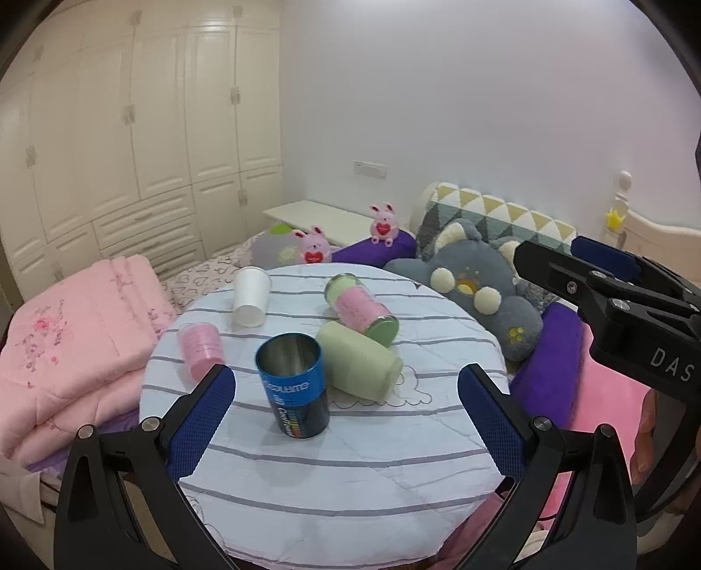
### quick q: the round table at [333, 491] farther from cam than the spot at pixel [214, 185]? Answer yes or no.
no

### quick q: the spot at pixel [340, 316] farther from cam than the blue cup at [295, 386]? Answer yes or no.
yes

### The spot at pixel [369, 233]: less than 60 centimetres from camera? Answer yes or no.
no

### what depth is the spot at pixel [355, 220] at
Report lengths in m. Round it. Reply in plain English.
From the viewpoint of this photo, the spot at pixel [355, 220] is 1.59 metres away.

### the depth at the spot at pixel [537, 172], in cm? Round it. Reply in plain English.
Measured from the camera, the spot at pixel [537, 172] is 82 centimetres away.

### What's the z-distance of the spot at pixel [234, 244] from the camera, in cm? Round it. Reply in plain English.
The spot at pixel [234, 244] is at a depth of 203 centimetres.

